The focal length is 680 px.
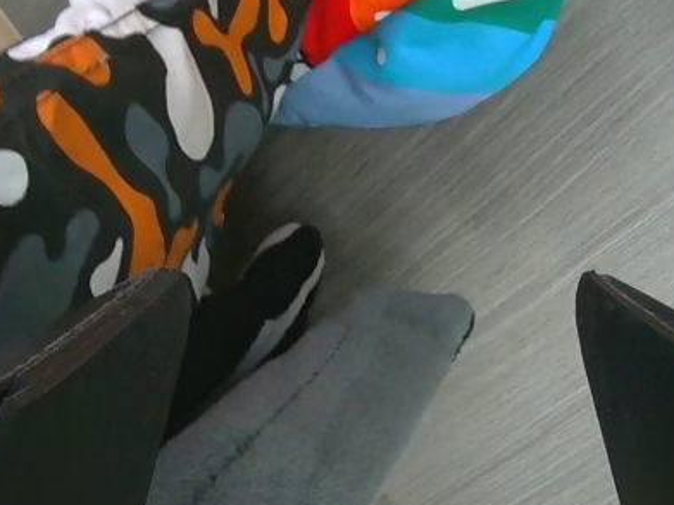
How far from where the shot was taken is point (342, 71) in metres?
0.334

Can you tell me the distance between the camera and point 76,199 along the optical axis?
16.8 centimetres

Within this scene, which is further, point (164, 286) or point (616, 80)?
point (616, 80)

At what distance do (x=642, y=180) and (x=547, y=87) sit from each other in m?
0.065

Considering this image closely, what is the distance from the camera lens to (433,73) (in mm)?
304

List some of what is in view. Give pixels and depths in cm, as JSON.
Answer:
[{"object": "camouflage cloth", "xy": [68, 166], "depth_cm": 16.6}]

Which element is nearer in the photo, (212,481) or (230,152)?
(212,481)

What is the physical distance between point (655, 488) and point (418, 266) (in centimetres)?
26.7

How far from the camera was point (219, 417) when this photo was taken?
21.5 cm

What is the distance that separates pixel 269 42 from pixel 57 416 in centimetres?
21.5

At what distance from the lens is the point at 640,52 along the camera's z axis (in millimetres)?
302

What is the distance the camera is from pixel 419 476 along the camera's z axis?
40.2 centimetres

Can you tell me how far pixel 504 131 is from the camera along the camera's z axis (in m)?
0.336

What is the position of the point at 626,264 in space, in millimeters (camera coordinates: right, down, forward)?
(145, 6, 328)

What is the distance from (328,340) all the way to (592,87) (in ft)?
0.587

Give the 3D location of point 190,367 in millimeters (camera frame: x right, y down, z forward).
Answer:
(-53, 42, 257)

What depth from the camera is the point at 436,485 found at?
0.399m

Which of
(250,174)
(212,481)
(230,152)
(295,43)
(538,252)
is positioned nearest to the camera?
(212,481)
